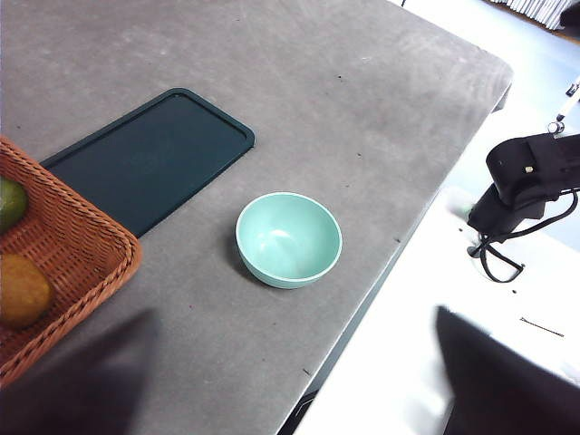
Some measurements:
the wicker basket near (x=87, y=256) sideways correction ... left 8.8 in
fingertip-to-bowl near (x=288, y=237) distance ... 15.5 in
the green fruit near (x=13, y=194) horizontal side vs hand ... left
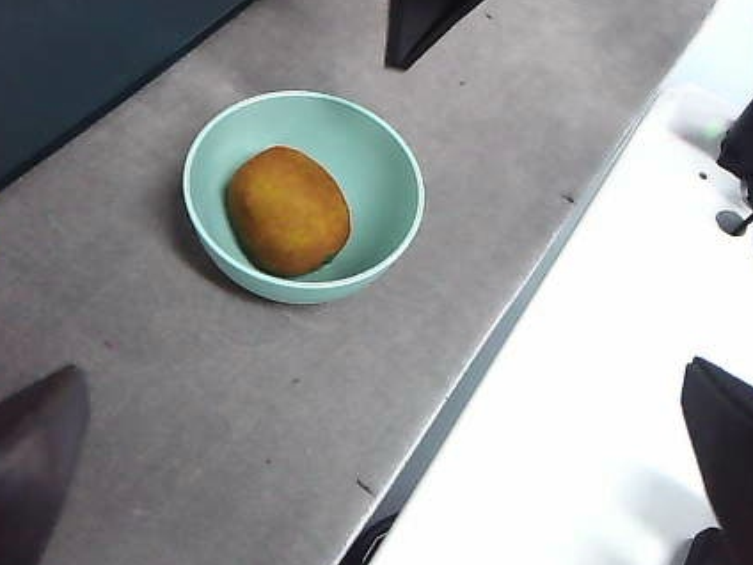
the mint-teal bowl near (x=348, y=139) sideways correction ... left 0.9 in
